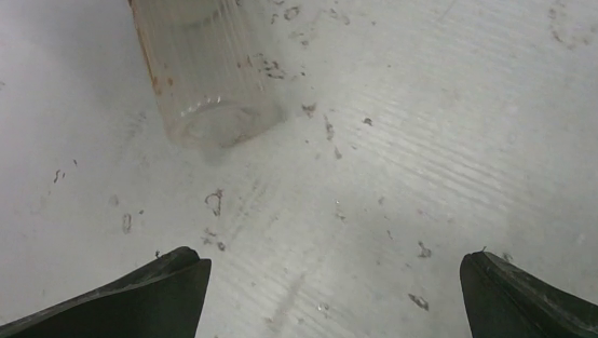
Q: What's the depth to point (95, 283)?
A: About 28.6 centimetres.
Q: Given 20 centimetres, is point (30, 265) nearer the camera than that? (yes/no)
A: No.
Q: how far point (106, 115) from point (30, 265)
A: About 10.7 centimetres.
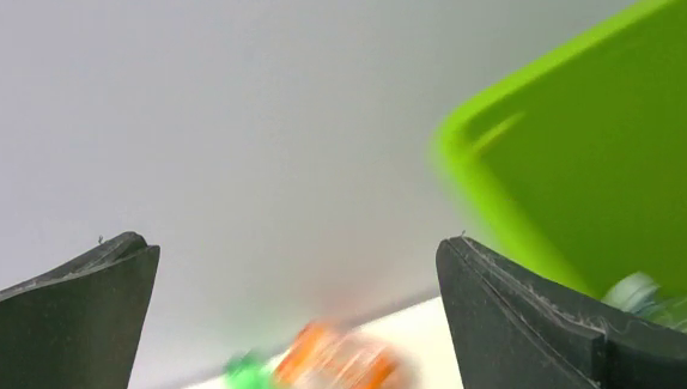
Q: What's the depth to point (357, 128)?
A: About 56.1 centimetres.
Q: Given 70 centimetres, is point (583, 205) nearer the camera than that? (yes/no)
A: Yes.
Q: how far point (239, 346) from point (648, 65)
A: About 62.4 centimetres.
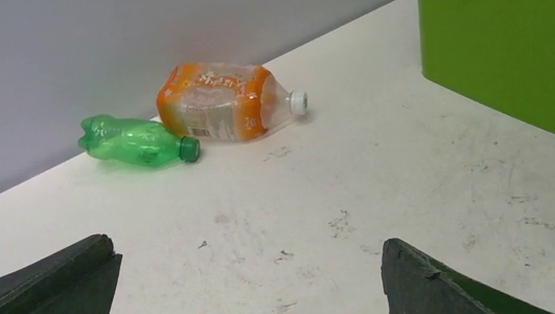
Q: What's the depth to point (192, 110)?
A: About 59.0 centimetres.
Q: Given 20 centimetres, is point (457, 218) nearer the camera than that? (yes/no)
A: No.
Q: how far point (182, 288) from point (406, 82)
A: About 40.5 centimetres.
